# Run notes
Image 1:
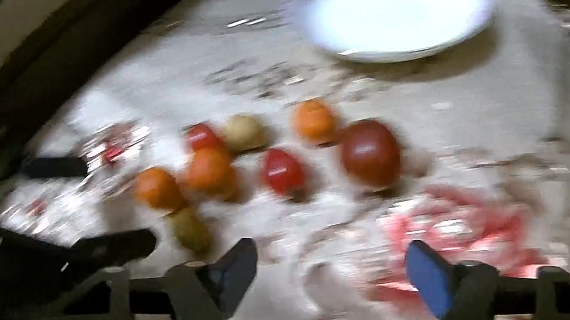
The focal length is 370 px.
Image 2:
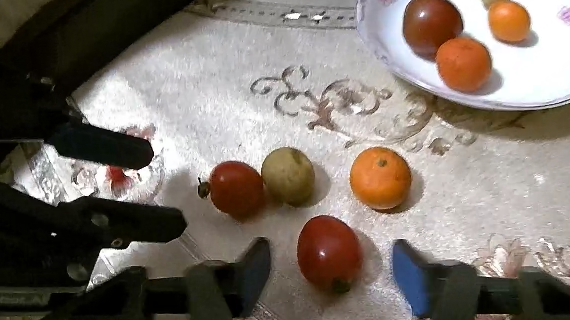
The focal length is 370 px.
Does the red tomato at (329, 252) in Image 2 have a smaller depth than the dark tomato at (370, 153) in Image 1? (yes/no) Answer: Yes
